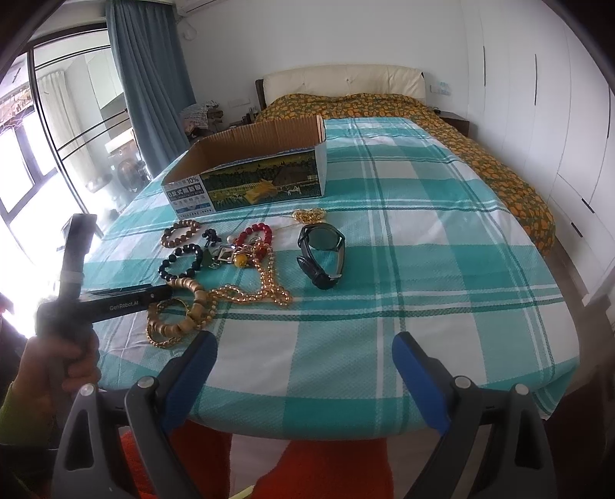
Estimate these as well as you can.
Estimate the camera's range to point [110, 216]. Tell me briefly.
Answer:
From the viewpoint of this photo, point [110, 216] is 2.300 meters away.
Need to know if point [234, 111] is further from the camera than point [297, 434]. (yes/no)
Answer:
Yes
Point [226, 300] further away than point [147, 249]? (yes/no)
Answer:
No
